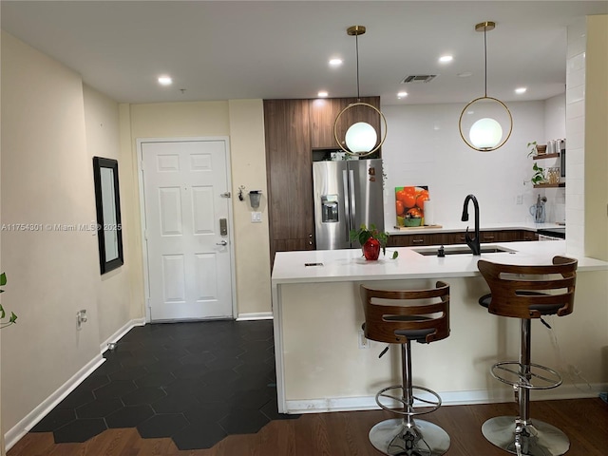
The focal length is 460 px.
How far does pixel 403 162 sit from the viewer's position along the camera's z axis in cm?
612

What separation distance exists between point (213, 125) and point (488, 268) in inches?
145

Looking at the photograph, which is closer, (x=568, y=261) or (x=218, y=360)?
(x=568, y=261)

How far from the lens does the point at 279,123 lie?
5352 mm

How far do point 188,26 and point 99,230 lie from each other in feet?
7.75

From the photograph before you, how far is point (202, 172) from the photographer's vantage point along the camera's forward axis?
541cm

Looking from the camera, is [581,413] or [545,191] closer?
[581,413]

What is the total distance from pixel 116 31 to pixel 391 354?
9.45 feet

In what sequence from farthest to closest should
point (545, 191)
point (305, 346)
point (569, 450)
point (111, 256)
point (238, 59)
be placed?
point (545, 191)
point (111, 256)
point (238, 59)
point (305, 346)
point (569, 450)

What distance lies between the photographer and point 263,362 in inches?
160

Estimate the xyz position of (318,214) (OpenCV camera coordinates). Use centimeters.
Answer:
(17, -16, 528)

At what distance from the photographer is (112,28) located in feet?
9.98

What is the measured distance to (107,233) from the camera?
475cm

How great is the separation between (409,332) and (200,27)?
235 centimetres

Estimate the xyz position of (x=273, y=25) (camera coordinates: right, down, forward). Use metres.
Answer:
(-0.21, -1.35, 3.07)

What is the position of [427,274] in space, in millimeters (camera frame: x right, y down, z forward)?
(789, 293, 2934)

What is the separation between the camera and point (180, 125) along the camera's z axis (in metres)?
5.36

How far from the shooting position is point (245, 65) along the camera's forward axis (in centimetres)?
396

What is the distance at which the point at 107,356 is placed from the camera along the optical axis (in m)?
4.39

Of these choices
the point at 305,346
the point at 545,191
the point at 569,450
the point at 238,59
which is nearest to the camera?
the point at 569,450

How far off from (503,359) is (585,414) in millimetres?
562

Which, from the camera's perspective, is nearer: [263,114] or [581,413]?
[581,413]

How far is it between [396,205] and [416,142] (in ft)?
2.86
